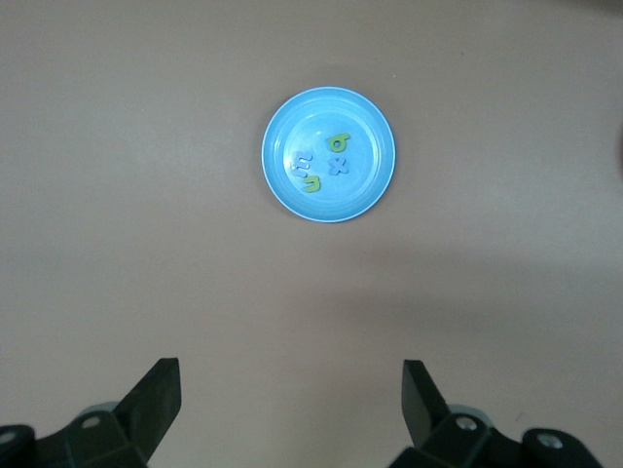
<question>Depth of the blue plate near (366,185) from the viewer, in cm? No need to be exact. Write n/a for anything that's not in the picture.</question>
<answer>58 centimetres</answer>
